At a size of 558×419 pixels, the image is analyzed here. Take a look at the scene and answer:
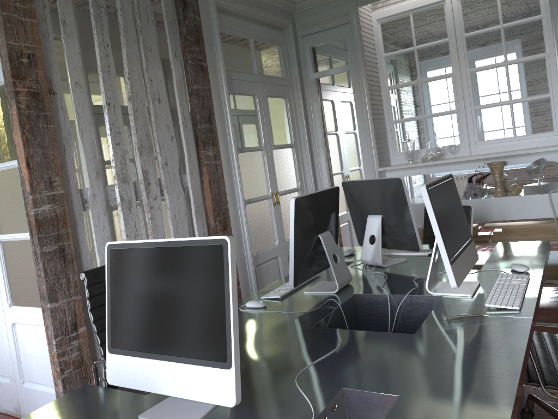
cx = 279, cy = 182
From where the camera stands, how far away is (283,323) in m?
1.96

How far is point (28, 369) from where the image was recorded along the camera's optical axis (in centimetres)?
299

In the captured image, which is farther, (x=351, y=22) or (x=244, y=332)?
(x=351, y=22)

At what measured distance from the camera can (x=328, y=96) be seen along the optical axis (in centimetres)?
525

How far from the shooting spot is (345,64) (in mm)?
4490

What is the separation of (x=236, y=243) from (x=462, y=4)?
2.84 meters

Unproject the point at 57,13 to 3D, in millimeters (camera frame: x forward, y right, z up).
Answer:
(4298, -1973, 1500)

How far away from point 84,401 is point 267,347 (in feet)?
2.02

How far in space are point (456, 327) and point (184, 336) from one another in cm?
95

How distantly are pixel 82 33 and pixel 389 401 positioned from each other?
4153 mm

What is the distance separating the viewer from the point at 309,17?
4.58m

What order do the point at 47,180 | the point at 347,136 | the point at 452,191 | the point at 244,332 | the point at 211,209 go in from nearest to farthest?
the point at 244,332 → the point at 452,191 → the point at 47,180 → the point at 211,209 → the point at 347,136

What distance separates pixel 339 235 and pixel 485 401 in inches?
146

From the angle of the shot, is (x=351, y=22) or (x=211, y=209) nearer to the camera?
(x=211, y=209)

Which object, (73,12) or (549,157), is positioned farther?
(549,157)

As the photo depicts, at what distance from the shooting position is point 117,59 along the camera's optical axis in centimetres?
477

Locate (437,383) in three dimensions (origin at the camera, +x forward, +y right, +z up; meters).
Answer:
(1.30, 0.43, -0.54)

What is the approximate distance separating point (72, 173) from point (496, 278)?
2135mm

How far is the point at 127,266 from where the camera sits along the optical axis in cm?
141

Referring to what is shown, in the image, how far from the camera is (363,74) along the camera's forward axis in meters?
4.36

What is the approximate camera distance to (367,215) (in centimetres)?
279

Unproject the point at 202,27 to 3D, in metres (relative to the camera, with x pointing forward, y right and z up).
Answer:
(3.48, -0.55, 1.11)

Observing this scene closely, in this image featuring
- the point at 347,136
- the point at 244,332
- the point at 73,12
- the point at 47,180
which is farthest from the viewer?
the point at 347,136
